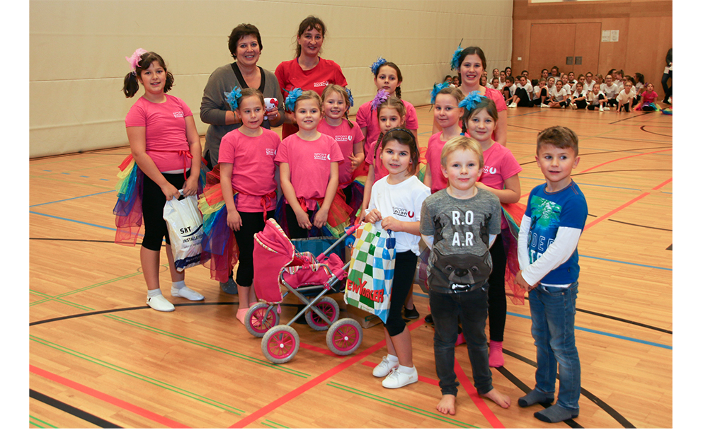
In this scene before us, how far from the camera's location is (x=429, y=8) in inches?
603

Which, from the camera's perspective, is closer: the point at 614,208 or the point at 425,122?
the point at 614,208

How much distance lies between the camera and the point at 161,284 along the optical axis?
13.0ft

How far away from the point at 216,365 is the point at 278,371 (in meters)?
0.32

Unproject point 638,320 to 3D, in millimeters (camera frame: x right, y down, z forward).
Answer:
(1610, 584, 3277)

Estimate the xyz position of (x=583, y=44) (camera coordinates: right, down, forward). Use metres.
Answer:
(6.99, -5.30, 17.72)

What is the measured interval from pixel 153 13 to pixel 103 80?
1365 mm

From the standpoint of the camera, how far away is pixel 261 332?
3127 mm

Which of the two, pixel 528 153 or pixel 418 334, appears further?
pixel 528 153

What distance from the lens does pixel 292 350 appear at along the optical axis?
285cm

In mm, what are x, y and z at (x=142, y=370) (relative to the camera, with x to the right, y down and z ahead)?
(-1008, 729, 2768)

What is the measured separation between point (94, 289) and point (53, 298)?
250mm

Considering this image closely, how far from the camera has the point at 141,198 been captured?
11.8 feet

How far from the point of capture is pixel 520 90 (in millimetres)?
15898

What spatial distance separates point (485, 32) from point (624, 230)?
1412 centimetres

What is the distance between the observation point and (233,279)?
154 inches

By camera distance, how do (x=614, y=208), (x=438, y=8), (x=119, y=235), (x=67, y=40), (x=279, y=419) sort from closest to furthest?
(x=279, y=419), (x=119, y=235), (x=614, y=208), (x=67, y=40), (x=438, y=8)

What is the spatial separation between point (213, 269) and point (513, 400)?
1963mm

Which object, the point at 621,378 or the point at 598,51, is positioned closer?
the point at 621,378

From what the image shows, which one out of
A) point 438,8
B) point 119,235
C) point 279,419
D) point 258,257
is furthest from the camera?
point 438,8

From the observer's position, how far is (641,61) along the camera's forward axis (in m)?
16.8

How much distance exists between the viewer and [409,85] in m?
15.1

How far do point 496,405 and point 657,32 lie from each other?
1729 centimetres
